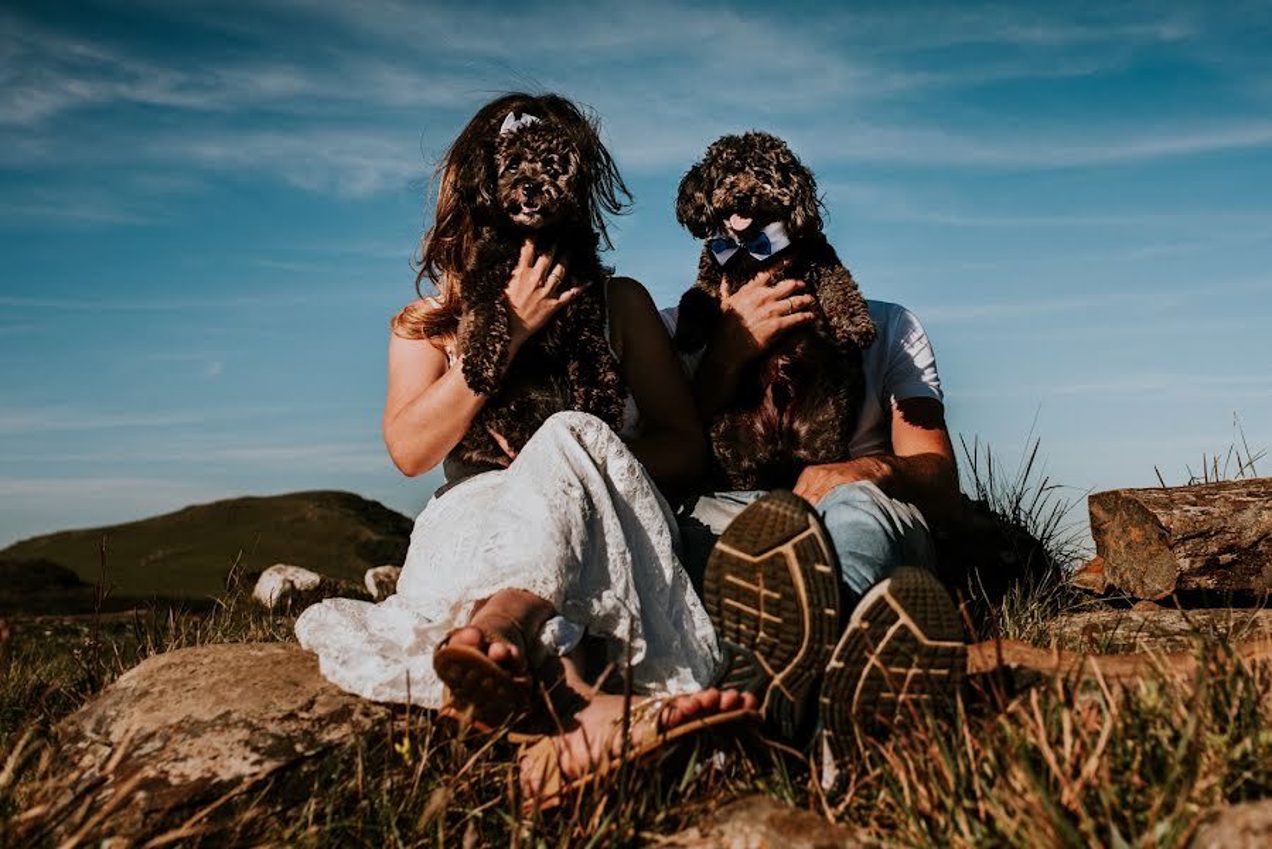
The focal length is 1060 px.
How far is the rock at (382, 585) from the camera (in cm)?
767.2
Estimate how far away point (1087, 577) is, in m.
4.95
